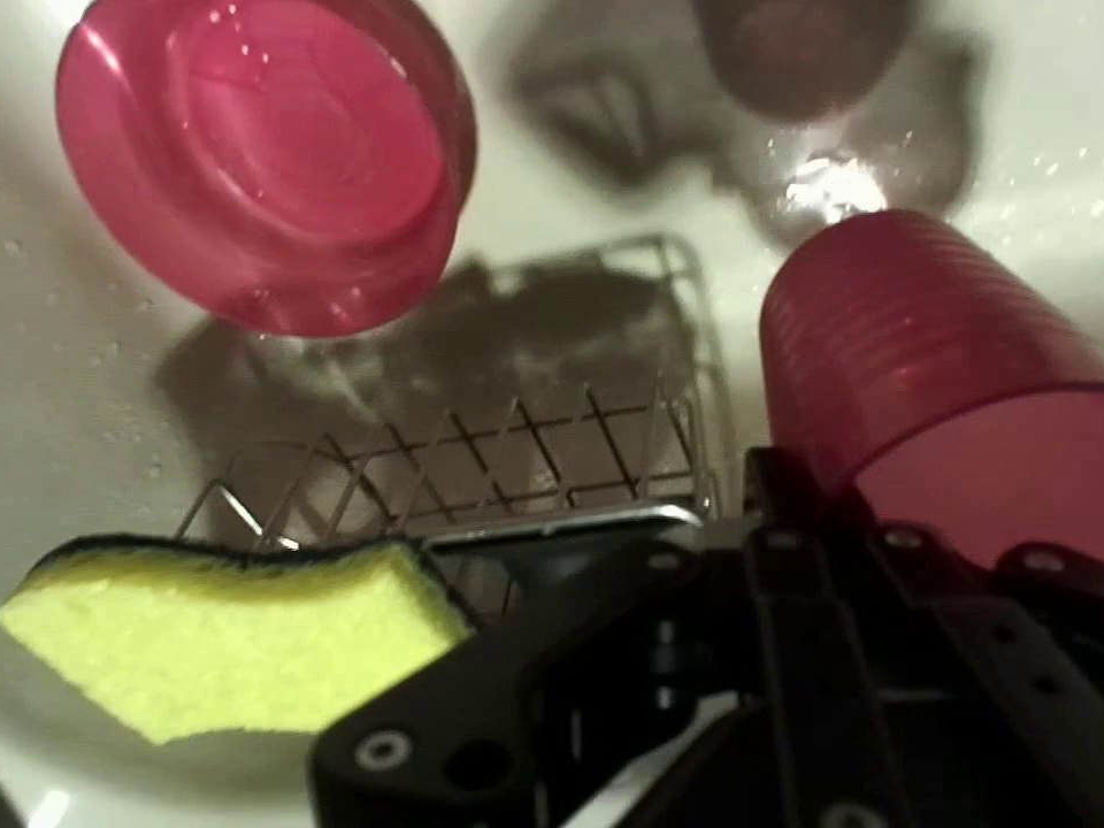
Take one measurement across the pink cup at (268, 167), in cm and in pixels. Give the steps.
True size ~ 13.0 cm
Endpoints: (73, 167), (473, 167)
Size in the image = 473 - 73 = 400 px
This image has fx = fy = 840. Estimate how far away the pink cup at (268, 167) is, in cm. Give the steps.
Distance = focal length * true size / size in the image = 840 * 13.0 / 400 = 27.3 cm
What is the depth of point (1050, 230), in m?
0.302
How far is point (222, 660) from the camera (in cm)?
22.3
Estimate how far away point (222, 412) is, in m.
0.345
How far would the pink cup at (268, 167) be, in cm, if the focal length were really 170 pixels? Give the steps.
Distance = focal length * true size / size in the image = 170 * 13.0 / 400 = 5.5 cm
